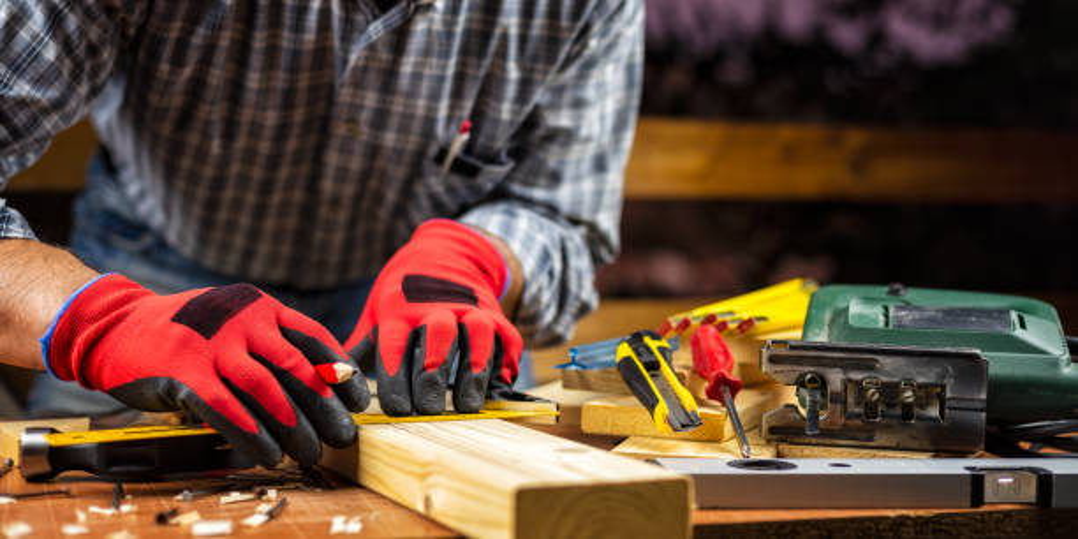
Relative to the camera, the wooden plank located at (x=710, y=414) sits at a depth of 1075 millimetres.
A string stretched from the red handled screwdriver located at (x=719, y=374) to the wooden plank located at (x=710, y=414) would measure 31 millimetres.
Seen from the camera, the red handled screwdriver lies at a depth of 1089 millimetres.
